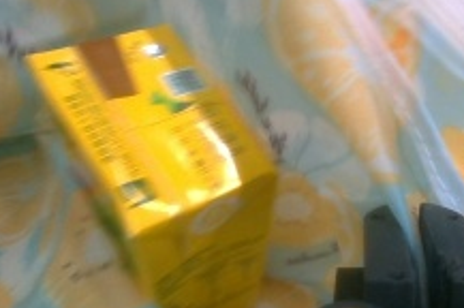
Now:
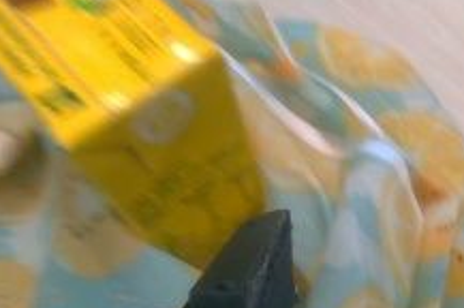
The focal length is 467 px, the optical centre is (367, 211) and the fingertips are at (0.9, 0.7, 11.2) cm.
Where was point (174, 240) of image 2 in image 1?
out of view
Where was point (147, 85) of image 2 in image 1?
[212, 187]
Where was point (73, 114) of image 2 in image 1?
[141, 202]
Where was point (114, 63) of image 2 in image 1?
[185, 161]
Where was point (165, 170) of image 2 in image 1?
[194, 252]
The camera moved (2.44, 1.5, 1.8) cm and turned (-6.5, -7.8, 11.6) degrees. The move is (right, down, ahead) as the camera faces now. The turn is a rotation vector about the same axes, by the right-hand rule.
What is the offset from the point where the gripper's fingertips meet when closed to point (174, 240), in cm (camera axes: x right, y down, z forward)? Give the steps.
Match in image 1: out of view, so can't triangulate
Depth by eye ≈ 13.9 cm
Right of the camera = (x - centre x) × depth / focal length = (174 - 367) × 13.9 / 467 = -5.7 cm
Down from the camera = (y - centre y) × depth / focal length = (240 - 211) × 13.9 / 467 = 0.9 cm
Offset = (right, down, depth) - fingertips = (-5.7, 0.9, 13.9) - (0.9, 0.7, 11.2) = (-6.6, 0.2, 2.7) cm
Between the fingers? no
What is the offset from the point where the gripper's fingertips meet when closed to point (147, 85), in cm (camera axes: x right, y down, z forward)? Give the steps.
Match in image 1: (212, 187)
Lens distortion: small
With the camera's turn undone = (212, 187) rotated by (6.5, 7.8, -11.6) degrees = (272, 160)
Parallax in x = 272 - 147 = 125 px
Pixels from centre = 272 - 367 = -95 px
Depth = (focal length × move right - pixels from centre × move ahead) / parallax = (467 × 2.44 - (-95) × 1.8) / 125 = (1139.48 - (-171)) / 125 = 1310.48 / 125 = 10.5 cm
Right of the camera = (x - centre x) × depth / focal length = (147 - 367) × 10.5 / 467 = -4.9 cm
Down from the camera = (y - centre y) × depth / focal length = (85 - 211) × 10.5 / 467 = -2.8 cm
Offset = (right, down, depth) - fingertips = (-4.9, -2.8, 10.5) - (0.9, 0.7, 11.2) = (-5.8, -3.5, -0.7) cm
Between the fingers? no
